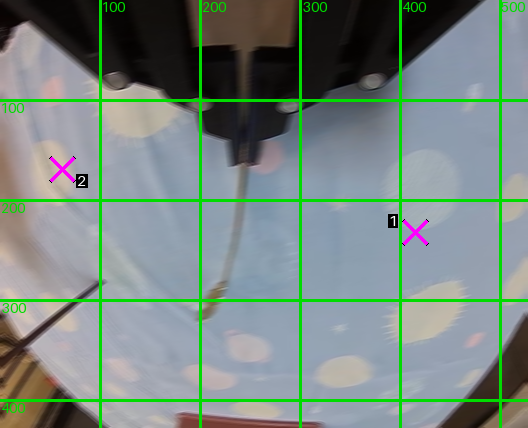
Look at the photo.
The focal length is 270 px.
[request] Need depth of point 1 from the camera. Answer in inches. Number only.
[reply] 5.5
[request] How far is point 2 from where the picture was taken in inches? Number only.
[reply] 5.5
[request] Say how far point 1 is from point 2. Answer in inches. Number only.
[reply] 8.8
